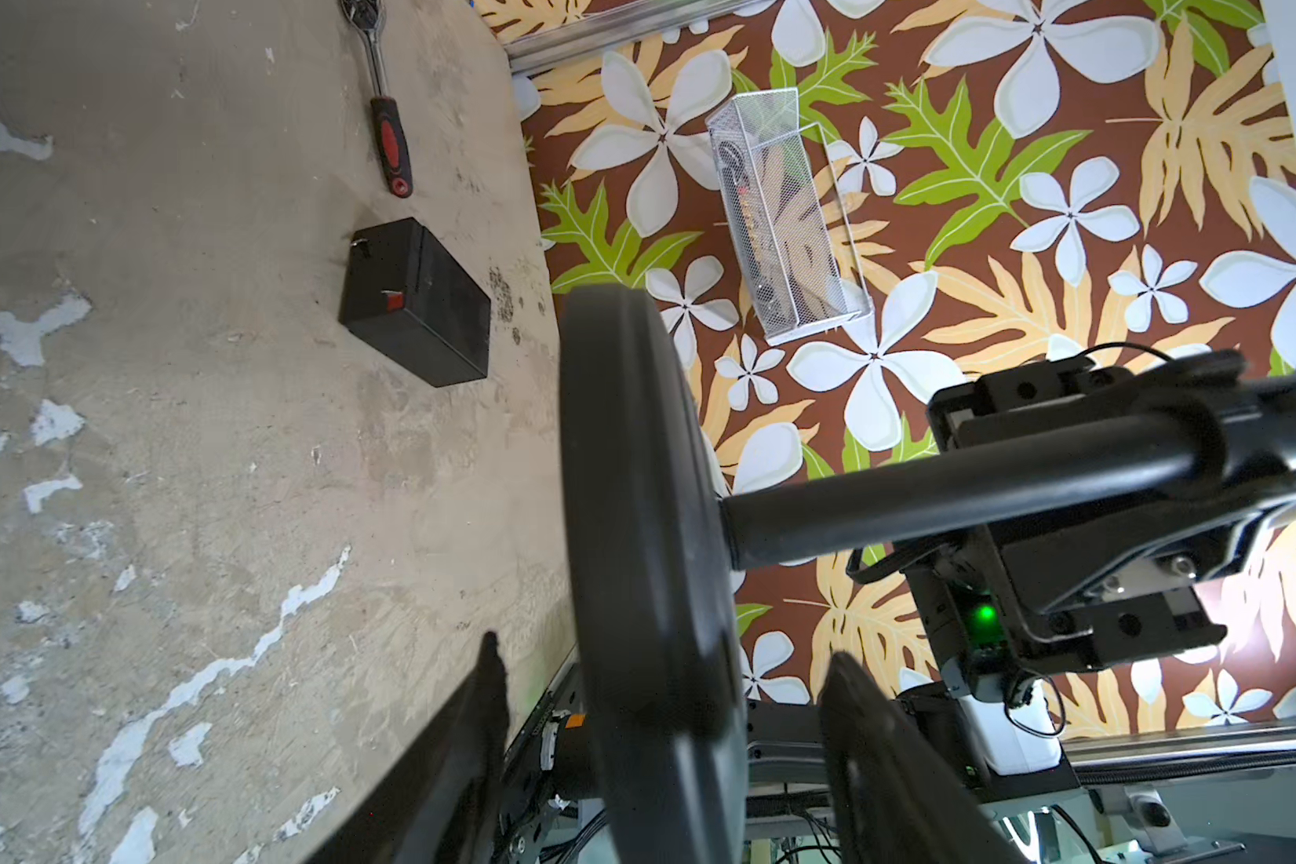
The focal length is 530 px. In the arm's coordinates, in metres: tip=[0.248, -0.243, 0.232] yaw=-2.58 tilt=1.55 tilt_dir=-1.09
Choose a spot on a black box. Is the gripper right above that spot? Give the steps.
Black box: pixel (415, 306)
Spot straight below the gripper: (675, 684)
Error right in the image: about -0.003 m
Error up in the image: about 0.252 m
Image right, in the arm's axes = (cos(yaw), sin(yaw)) = (cos(-2.58), sin(-2.58)) = (-0.846, -0.533)
Image up, in the arm's axes = (-sin(yaw), cos(yaw)) = (0.533, -0.846)
Move = error right * image right + error up * image up = -0.003 * (-0.846, -0.533) + 0.252 * (0.533, -0.846) = (0.137, -0.212) m
New position = tip + move = (0.248, -0.243) + (0.137, -0.212) = (0.385, -0.455) m
Distance to move = sqrt(0.137^2 + (-0.212)^2) = 0.252 m
Lined up (within 0.02 m)? 0.252 >= 0.02, so no
